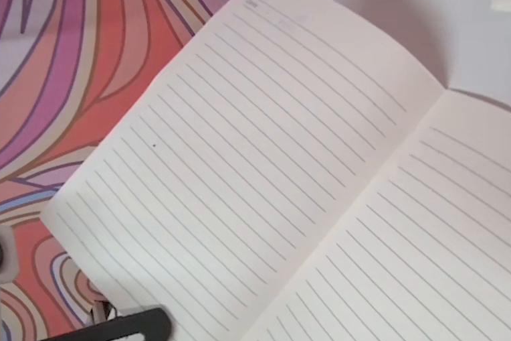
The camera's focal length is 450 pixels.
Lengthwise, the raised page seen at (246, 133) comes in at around 8 inches.
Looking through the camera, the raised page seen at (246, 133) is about 11 inches away.
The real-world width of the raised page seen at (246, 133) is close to 6 inches.
